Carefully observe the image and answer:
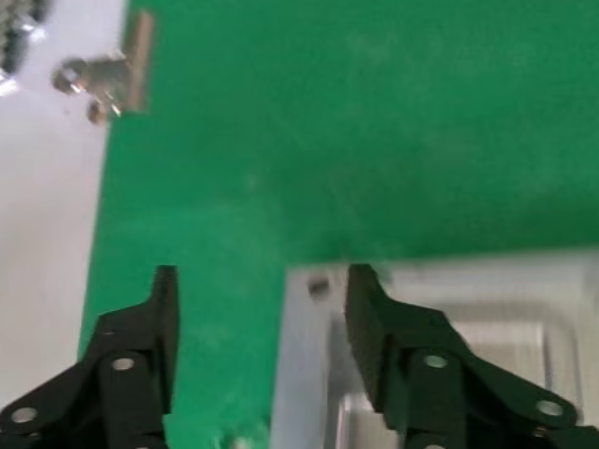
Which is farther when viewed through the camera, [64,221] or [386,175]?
[64,221]

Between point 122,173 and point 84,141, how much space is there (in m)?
0.236

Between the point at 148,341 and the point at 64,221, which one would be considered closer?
the point at 148,341

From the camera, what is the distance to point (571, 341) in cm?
19.2

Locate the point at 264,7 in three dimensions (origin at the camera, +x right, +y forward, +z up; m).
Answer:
(-0.020, 0.321, 0.115)

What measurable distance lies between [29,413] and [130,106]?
0.248 metres

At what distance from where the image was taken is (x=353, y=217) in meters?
0.241

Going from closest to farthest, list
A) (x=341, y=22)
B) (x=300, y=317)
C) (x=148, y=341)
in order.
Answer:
(x=148, y=341), (x=300, y=317), (x=341, y=22)

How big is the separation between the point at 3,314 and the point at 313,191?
33.3 cm

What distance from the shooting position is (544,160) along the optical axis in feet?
0.742

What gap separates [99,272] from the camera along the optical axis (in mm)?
275

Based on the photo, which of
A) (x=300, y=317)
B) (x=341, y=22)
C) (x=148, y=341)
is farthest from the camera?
(x=341, y=22)

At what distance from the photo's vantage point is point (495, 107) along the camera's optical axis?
0.244m

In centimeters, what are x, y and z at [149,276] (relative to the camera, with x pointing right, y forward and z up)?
(-6.9, 26.3, -2.4)

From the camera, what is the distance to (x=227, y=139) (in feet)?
0.935

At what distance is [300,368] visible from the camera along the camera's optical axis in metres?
0.205

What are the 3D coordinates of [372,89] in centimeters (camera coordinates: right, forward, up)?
(3.1, 26.9, 5.8)

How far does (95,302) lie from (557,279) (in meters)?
0.193

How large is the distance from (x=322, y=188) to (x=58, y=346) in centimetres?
27.4

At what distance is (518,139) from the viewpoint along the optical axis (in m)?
0.234

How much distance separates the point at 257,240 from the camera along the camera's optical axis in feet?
0.827

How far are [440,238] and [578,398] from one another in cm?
7.0

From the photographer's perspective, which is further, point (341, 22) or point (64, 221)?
point (64, 221)
